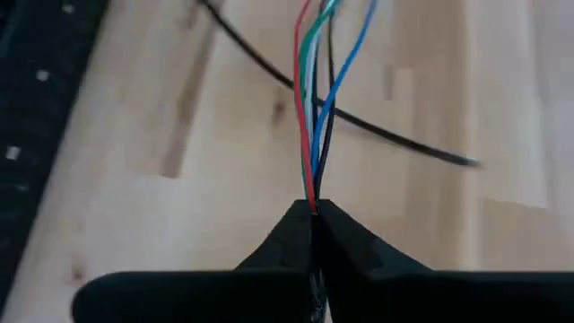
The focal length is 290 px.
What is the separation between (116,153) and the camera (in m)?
0.193

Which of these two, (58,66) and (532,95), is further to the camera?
(532,95)

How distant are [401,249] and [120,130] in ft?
0.676

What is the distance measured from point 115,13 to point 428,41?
0.258m

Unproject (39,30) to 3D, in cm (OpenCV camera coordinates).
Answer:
(-16.2, -8.7, 18.6)

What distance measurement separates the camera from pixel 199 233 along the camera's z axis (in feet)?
0.598

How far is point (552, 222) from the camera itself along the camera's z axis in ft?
0.673

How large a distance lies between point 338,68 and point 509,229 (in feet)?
0.557

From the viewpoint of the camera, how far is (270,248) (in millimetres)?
67

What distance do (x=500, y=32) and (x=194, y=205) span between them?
0.971ft

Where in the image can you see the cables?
[316,117]

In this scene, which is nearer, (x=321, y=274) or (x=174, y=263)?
(x=321, y=274)

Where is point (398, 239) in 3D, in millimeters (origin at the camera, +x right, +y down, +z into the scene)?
(73, 50, 192)

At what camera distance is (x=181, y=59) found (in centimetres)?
22.0

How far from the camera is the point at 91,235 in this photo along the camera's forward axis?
177mm

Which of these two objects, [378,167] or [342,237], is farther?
[378,167]

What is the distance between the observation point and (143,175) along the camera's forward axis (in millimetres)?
191

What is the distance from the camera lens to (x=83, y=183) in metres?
0.185
